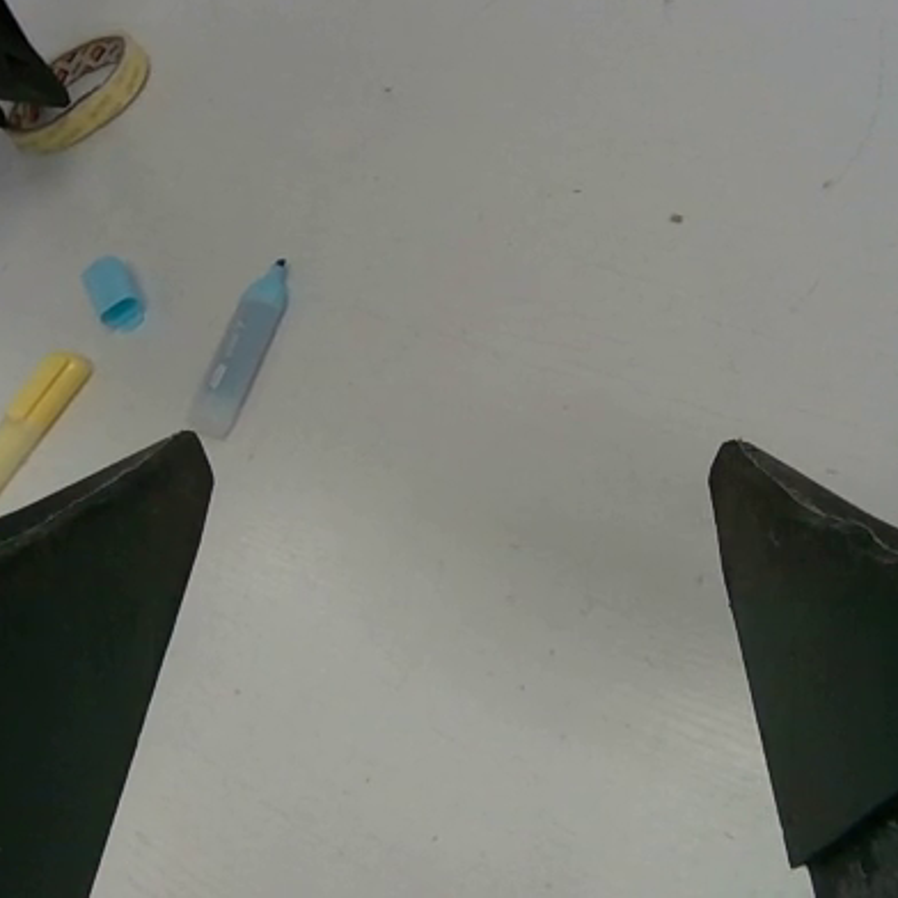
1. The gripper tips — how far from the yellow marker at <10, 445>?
40.2 cm
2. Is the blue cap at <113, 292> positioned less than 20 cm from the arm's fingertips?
no
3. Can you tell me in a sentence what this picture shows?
Dark gripper jaws are held open over a pale surface with a few stationery items lying on its left side.
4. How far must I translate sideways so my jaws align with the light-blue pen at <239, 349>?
left: 12.5 cm
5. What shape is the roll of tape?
It is a round ring with an open middle.
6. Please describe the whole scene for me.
A pale, slightly marked surface fills the view, with two dark gripper jaws reaching in from the lower left and lower right. On the left are an uncapped light-blue marker, its loose cap, part of a yellow marker and a roll of tape. Another dark pointed object pokes in at the top left corner, and most of the surface is empty.
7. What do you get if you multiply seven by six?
Seven times six is 42.
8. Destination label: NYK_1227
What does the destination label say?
The destination label says NYK_1227.
